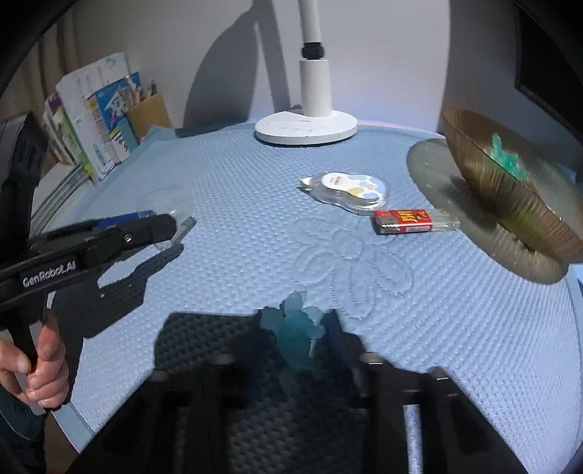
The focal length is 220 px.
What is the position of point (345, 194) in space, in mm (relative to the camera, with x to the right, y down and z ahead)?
(45, -53, 183)

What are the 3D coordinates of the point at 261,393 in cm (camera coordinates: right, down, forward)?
(-1.7, 7.6, 10.7)

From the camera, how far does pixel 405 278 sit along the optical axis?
0.466 ft

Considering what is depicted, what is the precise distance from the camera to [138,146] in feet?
1.201

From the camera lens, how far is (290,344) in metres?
0.113

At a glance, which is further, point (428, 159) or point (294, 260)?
point (428, 159)

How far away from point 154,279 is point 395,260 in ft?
0.626

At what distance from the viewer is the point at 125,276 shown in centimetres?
16.7

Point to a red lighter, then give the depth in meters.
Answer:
[408, 221], 0.161 meters

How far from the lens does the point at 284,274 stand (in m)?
0.154

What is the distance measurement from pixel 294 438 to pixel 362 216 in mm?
169

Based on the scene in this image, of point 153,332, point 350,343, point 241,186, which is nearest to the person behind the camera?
point 350,343

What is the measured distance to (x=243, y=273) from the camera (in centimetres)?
15.8

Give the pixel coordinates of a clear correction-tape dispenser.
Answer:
(350, 188)

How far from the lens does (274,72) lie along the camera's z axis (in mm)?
319

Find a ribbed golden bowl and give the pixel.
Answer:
[510,204]

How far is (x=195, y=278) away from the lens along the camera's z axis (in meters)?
0.159

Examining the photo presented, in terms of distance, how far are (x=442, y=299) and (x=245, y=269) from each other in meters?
0.141

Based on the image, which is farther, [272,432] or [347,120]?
[347,120]

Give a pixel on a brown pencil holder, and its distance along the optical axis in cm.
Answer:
(146,113), 34.5 cm

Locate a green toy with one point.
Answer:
(507, 157)

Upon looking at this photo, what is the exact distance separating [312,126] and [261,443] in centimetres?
34.3
